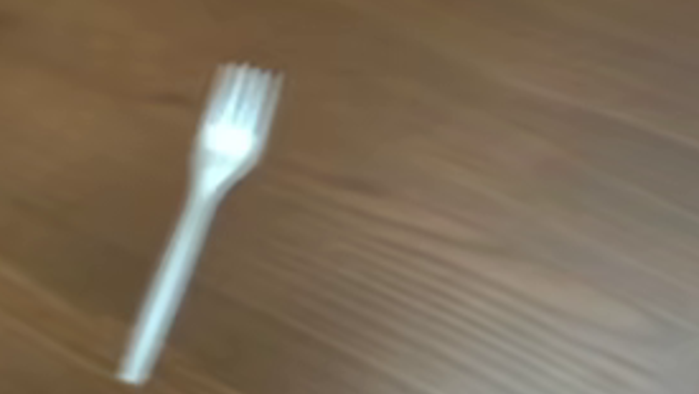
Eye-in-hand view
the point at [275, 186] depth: 42.7 cm
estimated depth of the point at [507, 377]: 40.9 cm
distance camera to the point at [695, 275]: 42.1 cm
